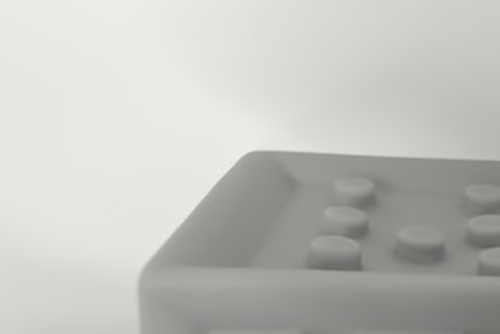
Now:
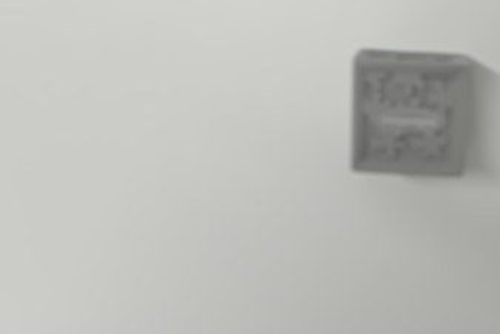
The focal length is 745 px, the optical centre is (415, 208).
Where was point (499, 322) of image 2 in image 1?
out of view
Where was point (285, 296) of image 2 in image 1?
out of view
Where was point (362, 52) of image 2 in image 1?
[249, 172]
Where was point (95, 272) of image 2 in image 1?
out of view
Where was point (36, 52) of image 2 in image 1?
out of view
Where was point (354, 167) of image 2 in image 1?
out of view
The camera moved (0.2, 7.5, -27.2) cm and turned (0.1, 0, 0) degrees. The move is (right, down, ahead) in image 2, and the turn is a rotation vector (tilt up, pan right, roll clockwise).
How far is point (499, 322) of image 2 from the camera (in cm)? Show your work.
Same point in image 1: out of view, so can't triangulate
Depth by eye ≈ 43.0 cm
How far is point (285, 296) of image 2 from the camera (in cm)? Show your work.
Same point in image 1: out of view, so can't triangulate
Depth by eye ≈ 42.6 cm
